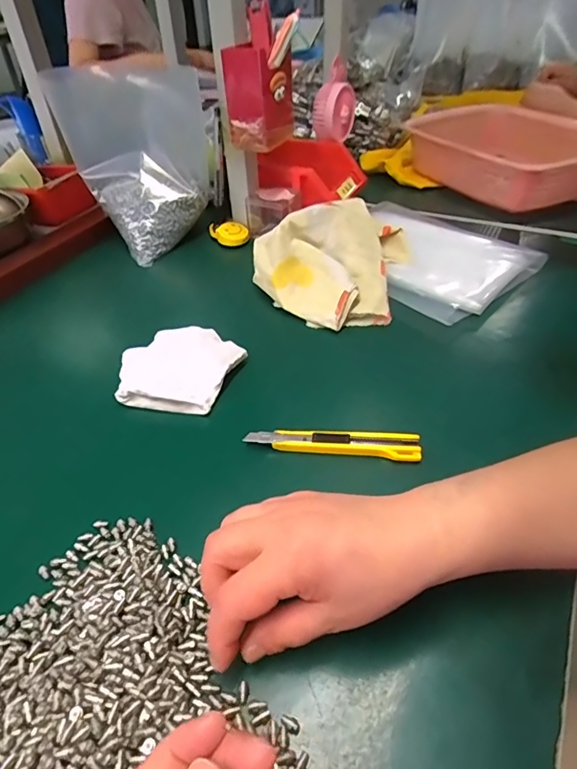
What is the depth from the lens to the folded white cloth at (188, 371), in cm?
44.4
